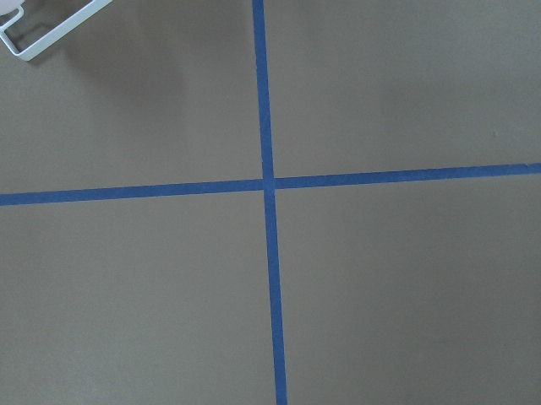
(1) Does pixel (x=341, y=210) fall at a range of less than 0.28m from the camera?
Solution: Nope
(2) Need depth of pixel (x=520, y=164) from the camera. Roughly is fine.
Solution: 0.35m
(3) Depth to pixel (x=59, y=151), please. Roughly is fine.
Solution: 0.34m
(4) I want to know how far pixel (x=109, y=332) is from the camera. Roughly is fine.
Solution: 0.35m
